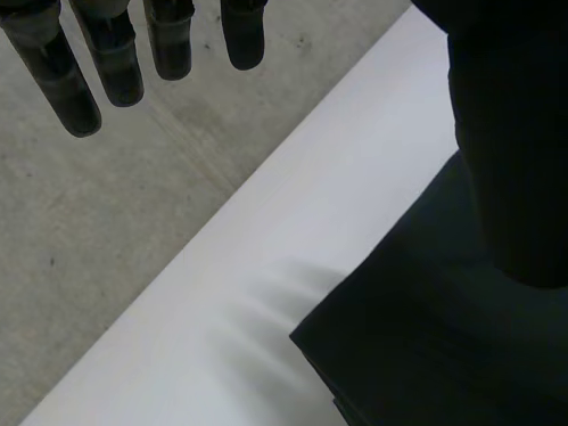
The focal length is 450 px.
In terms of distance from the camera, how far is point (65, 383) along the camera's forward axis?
1.541 ft

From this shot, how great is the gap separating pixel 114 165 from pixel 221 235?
15.1 centimetres

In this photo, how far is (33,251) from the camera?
472 mm

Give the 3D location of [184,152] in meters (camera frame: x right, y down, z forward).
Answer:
(-0.122, -0.075, 0.548)

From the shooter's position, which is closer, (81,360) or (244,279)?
(244,279)

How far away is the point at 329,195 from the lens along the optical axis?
38.7 cm

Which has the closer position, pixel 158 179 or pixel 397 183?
pixel 397 183

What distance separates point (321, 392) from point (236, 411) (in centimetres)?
6.1

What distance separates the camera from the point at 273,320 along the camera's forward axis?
296mm

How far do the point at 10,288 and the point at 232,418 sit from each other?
345mm

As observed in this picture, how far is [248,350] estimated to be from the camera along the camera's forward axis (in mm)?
289

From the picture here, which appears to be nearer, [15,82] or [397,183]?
[397,183]

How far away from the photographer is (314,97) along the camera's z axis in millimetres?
630

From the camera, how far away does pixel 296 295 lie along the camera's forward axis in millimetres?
303

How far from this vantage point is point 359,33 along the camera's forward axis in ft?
2.164

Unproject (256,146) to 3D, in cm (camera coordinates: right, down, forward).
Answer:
(-3.7, -8.7, 59.4)

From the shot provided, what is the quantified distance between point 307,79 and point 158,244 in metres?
0.301
